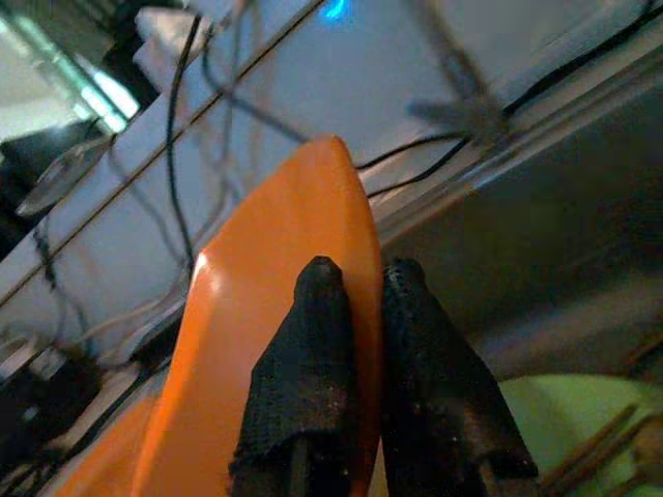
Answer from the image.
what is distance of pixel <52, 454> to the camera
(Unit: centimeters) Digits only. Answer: 51.4
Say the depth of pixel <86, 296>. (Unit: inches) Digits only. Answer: 23.8
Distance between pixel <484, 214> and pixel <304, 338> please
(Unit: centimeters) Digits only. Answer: 33.3
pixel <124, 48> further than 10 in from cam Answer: Yes.
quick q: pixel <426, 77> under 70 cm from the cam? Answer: Yes.
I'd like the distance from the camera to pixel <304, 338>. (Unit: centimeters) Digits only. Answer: 6.9
